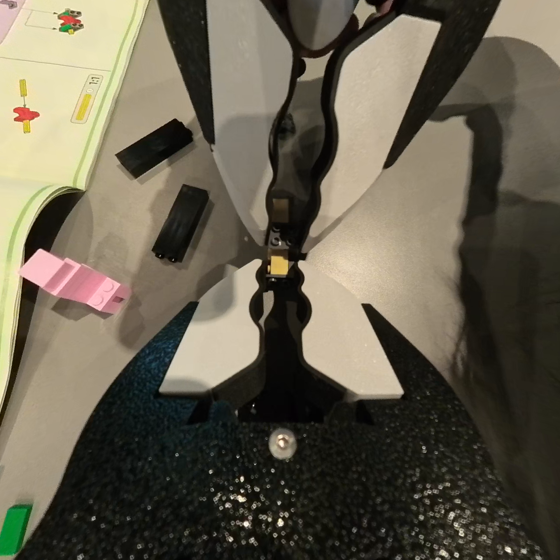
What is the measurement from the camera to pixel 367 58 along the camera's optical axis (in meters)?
0.07

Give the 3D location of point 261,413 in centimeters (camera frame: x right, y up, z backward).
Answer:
(-1.0, -7.1, -12.5)

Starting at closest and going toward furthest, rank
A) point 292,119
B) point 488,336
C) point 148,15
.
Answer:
point 488,336 → point 292,119 → point 148,15

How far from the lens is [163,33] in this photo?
19.5 centimetres

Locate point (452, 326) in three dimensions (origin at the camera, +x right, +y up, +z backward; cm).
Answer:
(10.8, -2.9, -14.8)

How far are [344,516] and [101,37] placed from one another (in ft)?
1.02

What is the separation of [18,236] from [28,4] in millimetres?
222

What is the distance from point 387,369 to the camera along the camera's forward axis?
70 millimetres

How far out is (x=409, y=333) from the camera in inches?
5.67

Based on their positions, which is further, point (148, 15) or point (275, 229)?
point (148, 15)

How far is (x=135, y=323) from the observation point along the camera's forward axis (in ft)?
0.43

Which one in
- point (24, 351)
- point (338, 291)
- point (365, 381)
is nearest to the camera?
point (365, 381)

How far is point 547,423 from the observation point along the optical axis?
5.36 inches

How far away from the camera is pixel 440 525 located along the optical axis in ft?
0.13

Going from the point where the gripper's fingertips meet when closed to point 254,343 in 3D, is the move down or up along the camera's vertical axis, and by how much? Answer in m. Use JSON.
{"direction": "down", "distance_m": 0.030}

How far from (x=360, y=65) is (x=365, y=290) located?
0.360 ft

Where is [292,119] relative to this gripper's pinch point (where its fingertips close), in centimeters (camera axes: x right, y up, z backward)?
(0.9, 11.3, -3.5)

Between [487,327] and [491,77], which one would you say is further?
[491,77]

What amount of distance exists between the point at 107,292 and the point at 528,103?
364mm

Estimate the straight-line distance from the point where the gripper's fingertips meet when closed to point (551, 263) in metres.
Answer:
0.19

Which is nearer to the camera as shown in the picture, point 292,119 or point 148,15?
point 292,119

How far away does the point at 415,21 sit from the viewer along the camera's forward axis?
0.07 m

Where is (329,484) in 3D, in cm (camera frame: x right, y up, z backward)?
(0.9, -3.8, -4.4)

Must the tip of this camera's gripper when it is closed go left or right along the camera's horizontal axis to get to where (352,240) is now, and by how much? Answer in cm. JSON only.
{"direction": "right", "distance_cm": 4.9}

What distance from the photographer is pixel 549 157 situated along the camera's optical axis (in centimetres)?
19.5

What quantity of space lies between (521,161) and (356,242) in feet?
0.54

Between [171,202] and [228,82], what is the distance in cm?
9.5
